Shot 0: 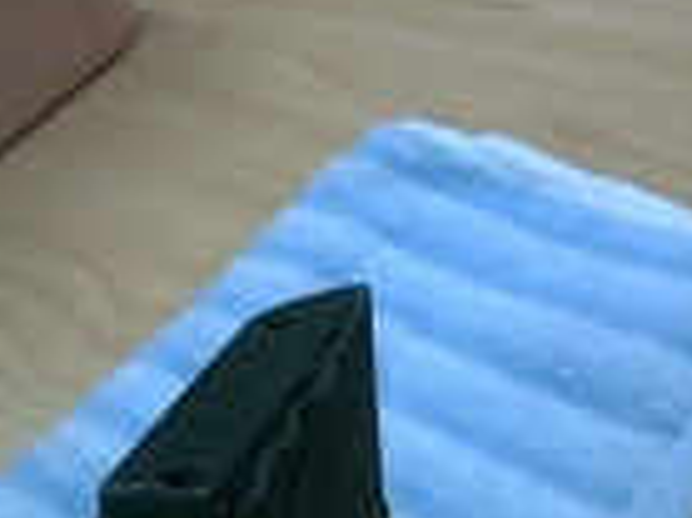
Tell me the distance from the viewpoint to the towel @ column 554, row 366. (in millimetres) 223 mm.
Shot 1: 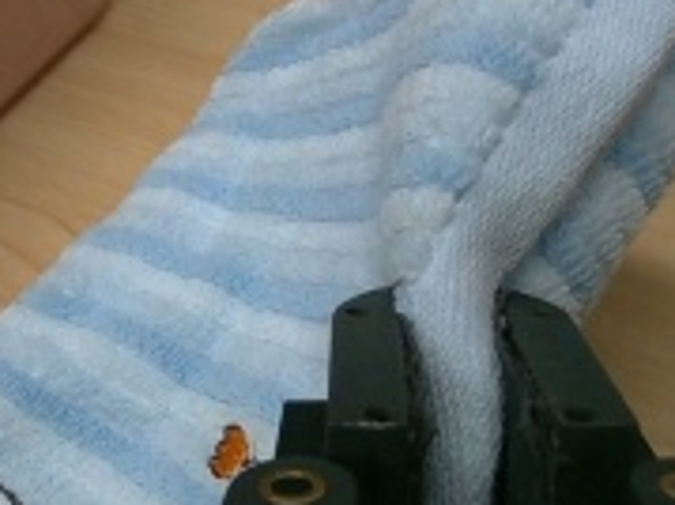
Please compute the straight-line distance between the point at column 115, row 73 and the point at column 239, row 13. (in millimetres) 46 mm.
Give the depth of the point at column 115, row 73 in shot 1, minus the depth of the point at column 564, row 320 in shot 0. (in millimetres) 48 mm.
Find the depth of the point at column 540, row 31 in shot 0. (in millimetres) 345 mm.
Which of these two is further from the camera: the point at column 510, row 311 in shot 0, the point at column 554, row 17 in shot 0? The point at column 554, row 17 in shot 0.
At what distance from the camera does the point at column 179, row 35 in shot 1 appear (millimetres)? 282 mm.
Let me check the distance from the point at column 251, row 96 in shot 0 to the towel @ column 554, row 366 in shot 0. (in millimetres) 165 mm.
